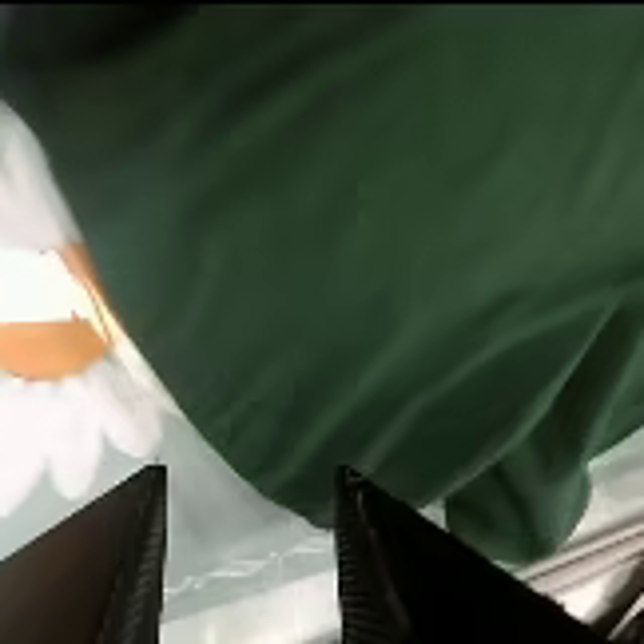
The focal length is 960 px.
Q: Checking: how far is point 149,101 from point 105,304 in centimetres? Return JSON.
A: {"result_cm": 5.0}
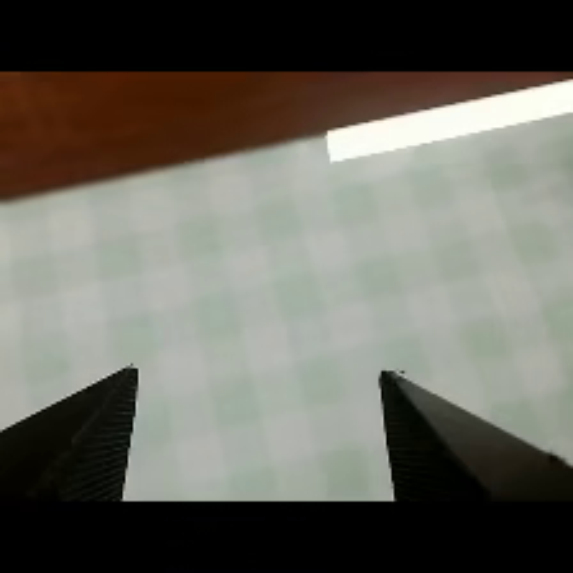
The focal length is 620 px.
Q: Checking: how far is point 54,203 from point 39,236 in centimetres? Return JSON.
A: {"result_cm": 3.4}
